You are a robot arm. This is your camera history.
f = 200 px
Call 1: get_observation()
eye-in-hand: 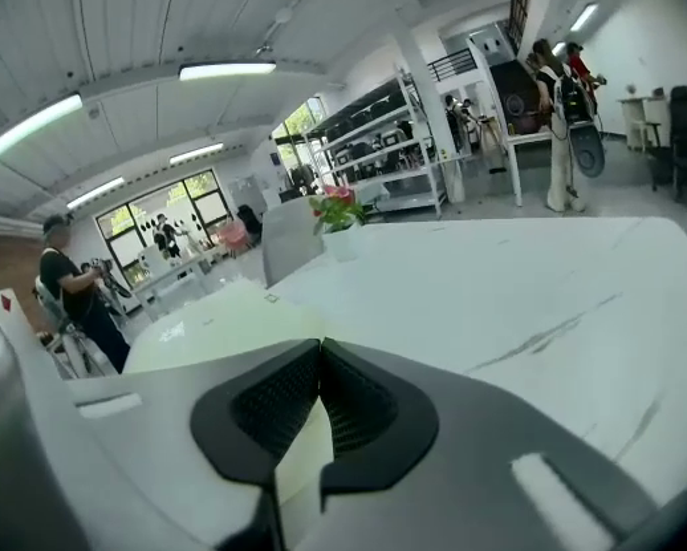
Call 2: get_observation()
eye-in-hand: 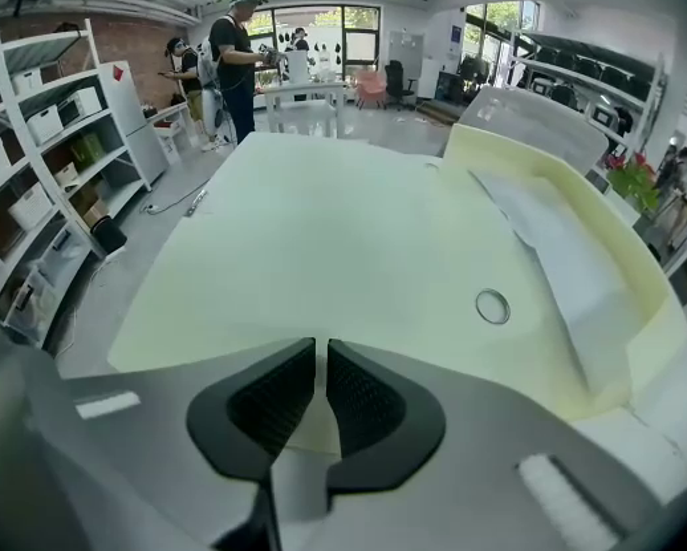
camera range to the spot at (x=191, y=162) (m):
1.94
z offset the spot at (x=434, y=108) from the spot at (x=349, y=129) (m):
0.82
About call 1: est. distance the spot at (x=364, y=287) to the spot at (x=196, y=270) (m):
1.62
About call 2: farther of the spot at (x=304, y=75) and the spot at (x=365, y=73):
spot at (x=365, y=73)
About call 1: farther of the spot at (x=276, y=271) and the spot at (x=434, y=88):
spot at (x=434, y=88)
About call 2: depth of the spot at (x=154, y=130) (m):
1.50
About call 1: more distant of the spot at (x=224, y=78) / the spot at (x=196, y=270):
spot at (x=224, y=78)
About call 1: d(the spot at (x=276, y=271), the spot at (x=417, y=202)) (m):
2.47
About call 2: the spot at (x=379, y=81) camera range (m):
3.12
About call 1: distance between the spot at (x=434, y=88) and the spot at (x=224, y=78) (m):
2.97
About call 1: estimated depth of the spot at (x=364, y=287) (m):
0.32
